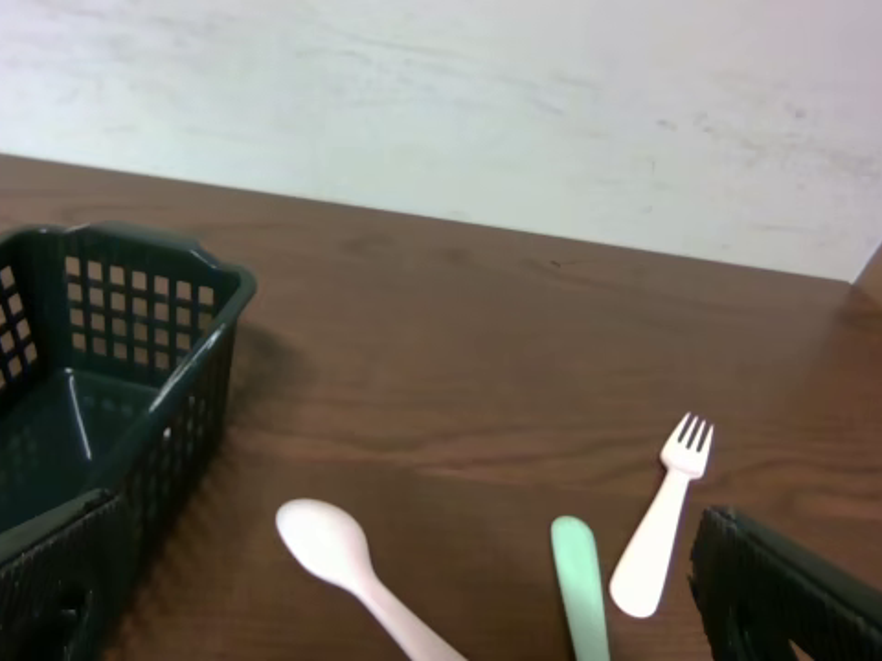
The gap from the gripper tips to the spoon at [350, 553] is around 19.0 centimeters.
The gap from the gripper tips to the black basket at [177, 393] is around 16.2 centimeters.
The gap from the gripper tips to the fork at [662, 515] is around 27.3 centimeters.
